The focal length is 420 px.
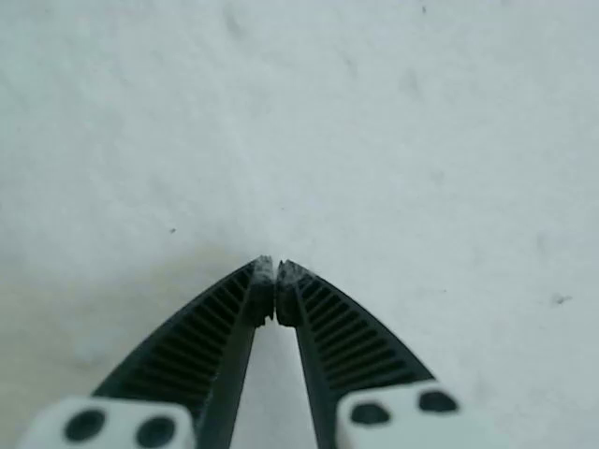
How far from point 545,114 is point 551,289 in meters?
0.073

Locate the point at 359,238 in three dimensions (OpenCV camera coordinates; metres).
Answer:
(0.026, 0.008, 0.166)

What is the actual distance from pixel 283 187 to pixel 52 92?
0.090 m

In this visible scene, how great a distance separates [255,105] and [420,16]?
7.8 centimetres

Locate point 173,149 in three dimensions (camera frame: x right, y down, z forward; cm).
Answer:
(-4.5, -2.6, 15.9)

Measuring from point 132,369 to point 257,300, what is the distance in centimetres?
4.2

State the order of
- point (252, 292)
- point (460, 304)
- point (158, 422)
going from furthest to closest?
point (460, 304) > point (252, 292) > point (158, 422)

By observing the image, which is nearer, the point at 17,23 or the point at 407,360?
the point at 407,360

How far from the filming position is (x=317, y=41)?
0.553 ft

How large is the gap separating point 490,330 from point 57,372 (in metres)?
0.164

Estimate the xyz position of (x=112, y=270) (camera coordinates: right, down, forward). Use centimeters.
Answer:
(-6.6, 1.9, 15.4)

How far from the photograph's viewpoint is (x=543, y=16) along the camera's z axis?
0.182 m

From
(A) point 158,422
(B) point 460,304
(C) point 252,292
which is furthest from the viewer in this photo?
(B) point 460,304

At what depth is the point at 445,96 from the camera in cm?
17.4

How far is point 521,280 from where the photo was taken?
174 mm

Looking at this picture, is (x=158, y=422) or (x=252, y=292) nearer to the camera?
(x=158, y=422)

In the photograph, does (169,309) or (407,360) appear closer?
(407,360)

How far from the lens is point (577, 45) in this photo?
0.602ft

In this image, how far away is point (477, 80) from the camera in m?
0.177

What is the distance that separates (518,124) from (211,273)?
0.139m

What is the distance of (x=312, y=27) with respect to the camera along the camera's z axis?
0.169m

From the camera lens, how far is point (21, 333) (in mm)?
150

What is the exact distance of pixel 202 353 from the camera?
0.317ft
